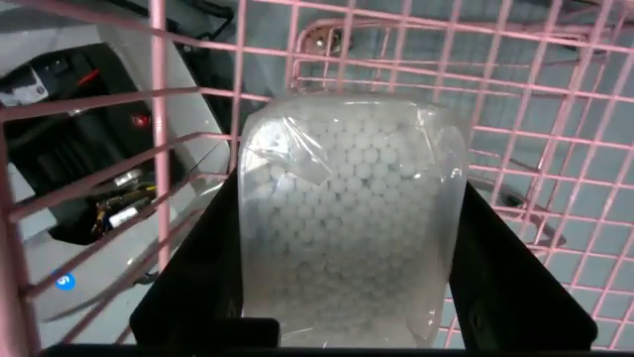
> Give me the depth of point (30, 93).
0.58 m
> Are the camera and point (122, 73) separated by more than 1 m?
No
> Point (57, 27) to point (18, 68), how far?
0.15 m
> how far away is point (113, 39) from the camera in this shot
0.51 m
